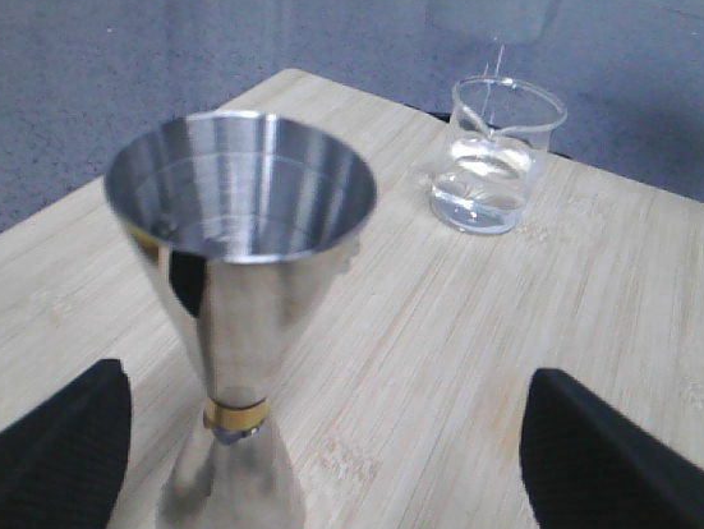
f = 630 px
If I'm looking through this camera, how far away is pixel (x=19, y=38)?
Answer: Its depth is about 436 mm.
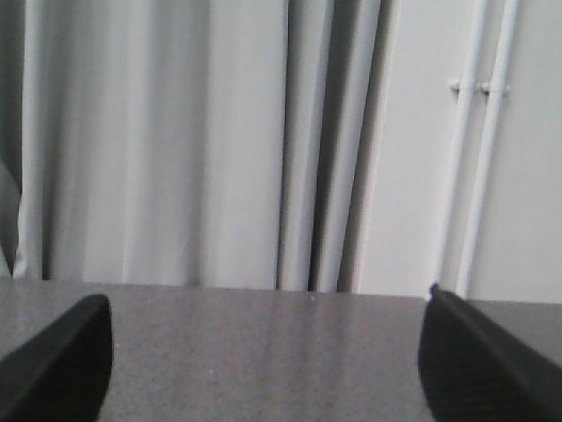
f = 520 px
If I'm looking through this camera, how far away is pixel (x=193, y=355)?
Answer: Its depth is about 604 mm.
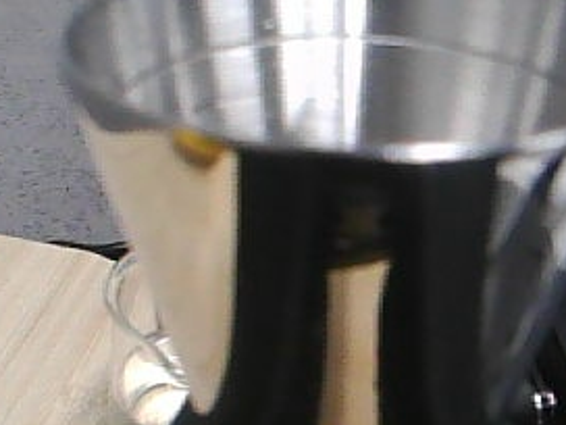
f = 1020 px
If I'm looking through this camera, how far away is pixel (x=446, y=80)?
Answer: Its depth is about 104 mm.
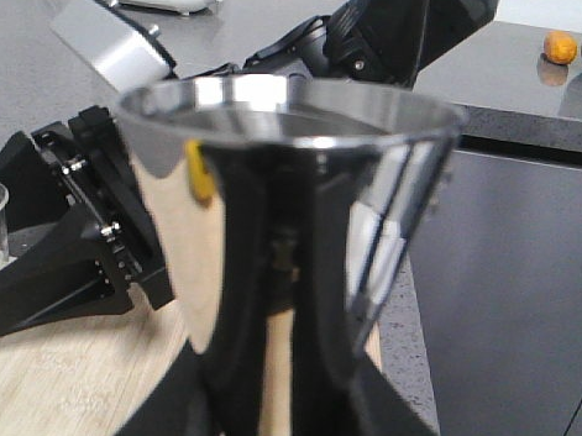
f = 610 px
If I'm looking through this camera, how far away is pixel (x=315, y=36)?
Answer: Its depth is about 337 mm.
